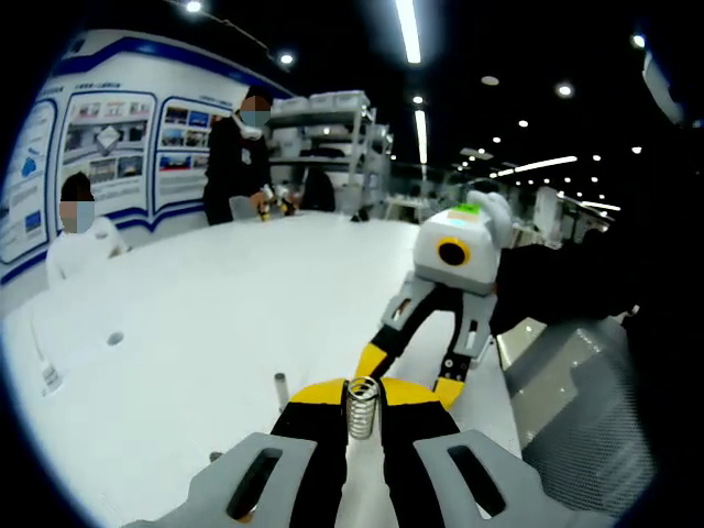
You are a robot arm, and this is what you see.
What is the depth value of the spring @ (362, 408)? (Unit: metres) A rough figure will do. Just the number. 0.1
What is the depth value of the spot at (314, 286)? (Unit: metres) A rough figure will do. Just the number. 0.5
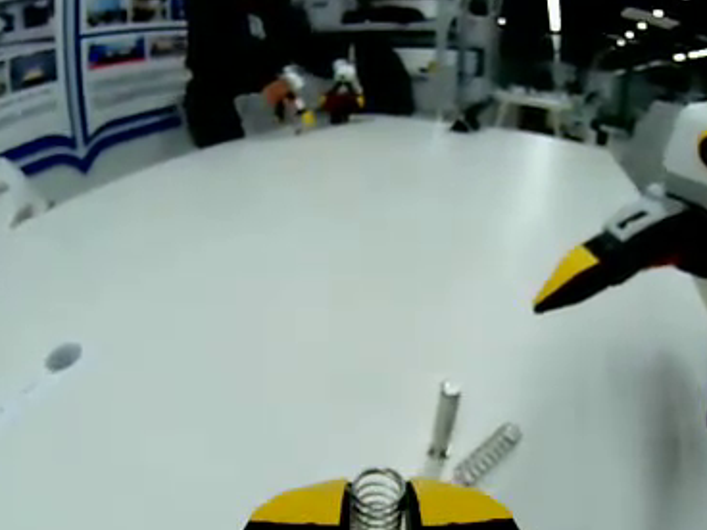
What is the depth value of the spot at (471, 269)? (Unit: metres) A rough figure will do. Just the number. 0.4
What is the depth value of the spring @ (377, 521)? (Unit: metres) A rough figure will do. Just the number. 0.1
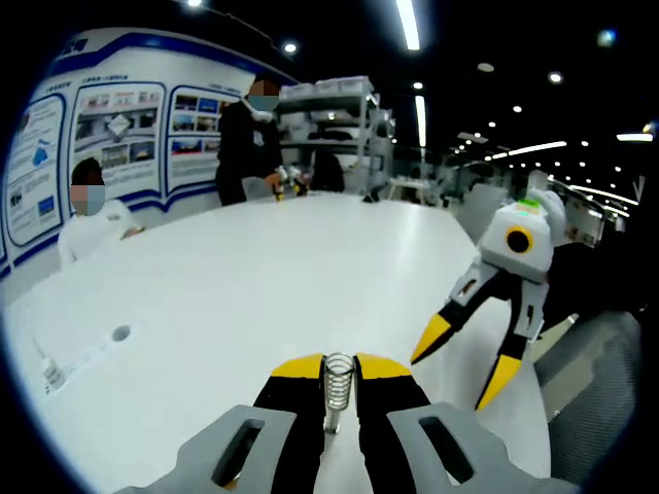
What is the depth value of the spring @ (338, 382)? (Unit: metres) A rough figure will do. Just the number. 0.1
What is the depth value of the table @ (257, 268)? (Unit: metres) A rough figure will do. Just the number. 0.4
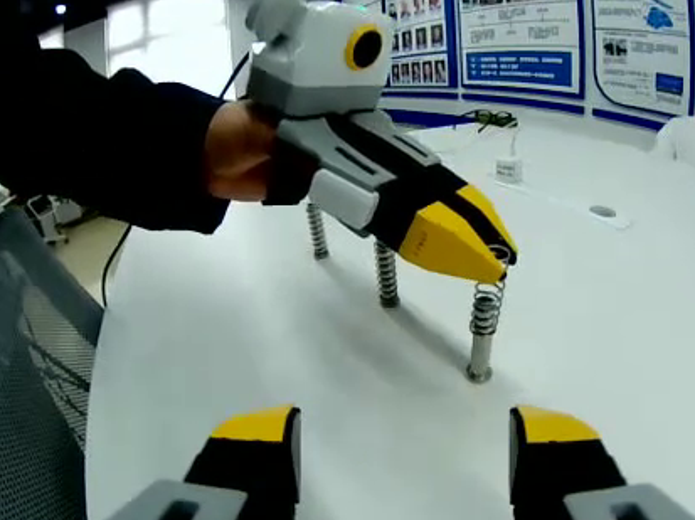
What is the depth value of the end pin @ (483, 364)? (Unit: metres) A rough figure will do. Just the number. 0.2
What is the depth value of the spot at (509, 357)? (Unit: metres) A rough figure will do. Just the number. 0.2
